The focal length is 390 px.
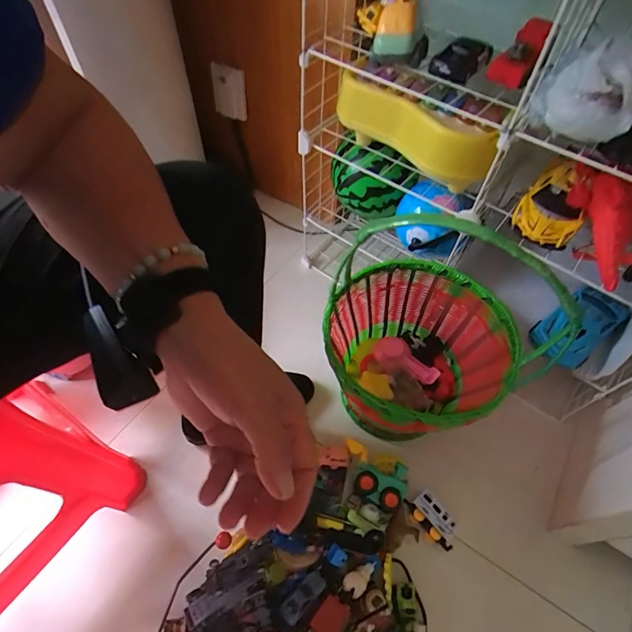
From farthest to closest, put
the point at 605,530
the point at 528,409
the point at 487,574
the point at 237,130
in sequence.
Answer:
the point at 237,130
the point at 528,409
the point at 487,574
the point at 605,530

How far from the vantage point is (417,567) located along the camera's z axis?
0.587 metres

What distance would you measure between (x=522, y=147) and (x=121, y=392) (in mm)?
659

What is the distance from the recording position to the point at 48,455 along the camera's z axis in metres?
0.463

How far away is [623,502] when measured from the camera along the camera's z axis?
47.5 centimetres

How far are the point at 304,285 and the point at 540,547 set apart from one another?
2.209 feet

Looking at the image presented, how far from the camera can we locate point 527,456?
0.681 meters

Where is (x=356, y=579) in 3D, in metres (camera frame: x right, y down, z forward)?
(0.054, 0.353, 0.520)

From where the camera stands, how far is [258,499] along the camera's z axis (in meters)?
0.238

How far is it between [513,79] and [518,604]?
718 millimetres

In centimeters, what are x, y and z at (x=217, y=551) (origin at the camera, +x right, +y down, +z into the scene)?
(-14.2, 34.0, 56.0)

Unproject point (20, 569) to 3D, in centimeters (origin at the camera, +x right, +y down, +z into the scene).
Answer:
(-37.2, 31.9, 48.8)

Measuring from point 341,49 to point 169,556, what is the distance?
0.810 metres

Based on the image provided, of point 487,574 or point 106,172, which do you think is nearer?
point 106,172

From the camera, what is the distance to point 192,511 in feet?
2.060

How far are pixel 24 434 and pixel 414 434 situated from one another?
0.558m

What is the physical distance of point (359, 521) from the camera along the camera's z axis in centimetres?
58.9

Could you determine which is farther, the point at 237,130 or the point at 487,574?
the point at 237,130

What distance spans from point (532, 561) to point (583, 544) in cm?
7.9

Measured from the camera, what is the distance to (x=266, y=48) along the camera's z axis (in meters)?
0.791

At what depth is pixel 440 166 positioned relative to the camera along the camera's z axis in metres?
0.565

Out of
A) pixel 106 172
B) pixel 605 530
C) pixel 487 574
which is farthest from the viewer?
pixel 487 574

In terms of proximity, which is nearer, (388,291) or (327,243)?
(388,291)
